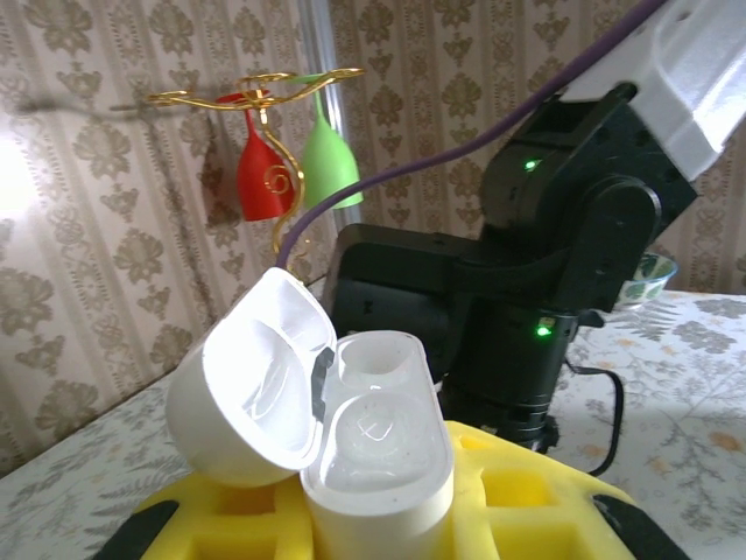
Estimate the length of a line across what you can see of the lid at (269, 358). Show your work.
Real span ≈ 2.4 cm
Opposite edges: (234, 305), (321, 435)
Span in pixels = √((321 - 234)² + (435 - 305)²) = 156 px
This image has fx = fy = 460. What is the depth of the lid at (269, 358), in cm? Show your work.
Depth = focal length × real span / span in pixels = 460 × 2.4 / 156 = 7.1 cm
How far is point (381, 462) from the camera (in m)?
0.063
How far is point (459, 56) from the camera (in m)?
0.717
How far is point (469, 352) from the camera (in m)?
0.223
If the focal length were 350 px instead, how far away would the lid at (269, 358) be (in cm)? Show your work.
Depth = focal length × real span / span in pixels = 350 × 2.4 / 156 = 5.4 cm
